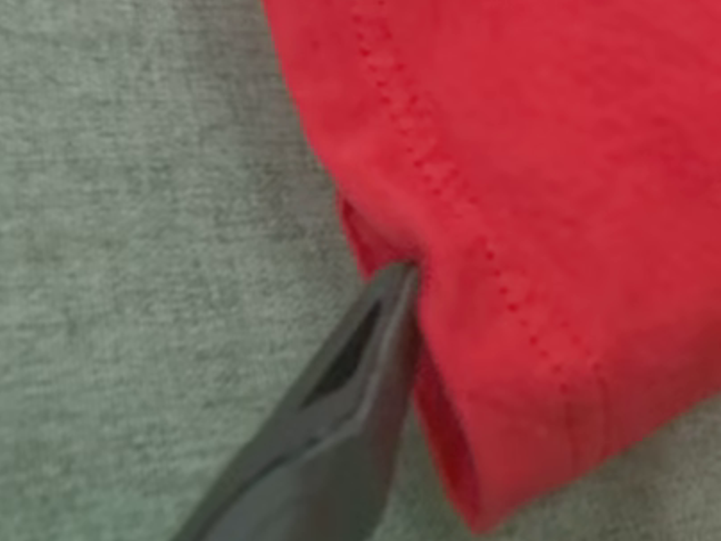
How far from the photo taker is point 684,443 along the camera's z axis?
113mm

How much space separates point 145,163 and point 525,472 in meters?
0.06

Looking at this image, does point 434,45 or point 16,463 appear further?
point 434,45

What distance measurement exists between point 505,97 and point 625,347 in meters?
0.04

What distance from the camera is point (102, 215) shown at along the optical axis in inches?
4.46

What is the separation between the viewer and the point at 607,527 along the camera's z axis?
10.4 cm

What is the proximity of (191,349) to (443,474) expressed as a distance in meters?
0.03

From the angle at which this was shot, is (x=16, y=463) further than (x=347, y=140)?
No

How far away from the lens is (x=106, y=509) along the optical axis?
0.312ft

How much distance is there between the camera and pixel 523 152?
123mm

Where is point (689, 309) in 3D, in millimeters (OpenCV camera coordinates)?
(47, 6, 116)

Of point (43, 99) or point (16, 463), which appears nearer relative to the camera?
point (16, 463)

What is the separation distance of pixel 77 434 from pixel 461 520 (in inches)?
1.67

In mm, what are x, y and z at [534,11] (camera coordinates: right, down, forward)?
(27, -42, 134)

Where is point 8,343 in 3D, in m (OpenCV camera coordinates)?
(-0.037, 0.008, 0.103)

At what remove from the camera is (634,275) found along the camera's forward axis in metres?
0.12

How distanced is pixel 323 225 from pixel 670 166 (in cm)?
5.2

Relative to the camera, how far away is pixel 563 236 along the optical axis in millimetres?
118

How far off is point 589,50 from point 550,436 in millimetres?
63

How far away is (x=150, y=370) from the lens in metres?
0.10

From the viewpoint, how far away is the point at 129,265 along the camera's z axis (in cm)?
11.0
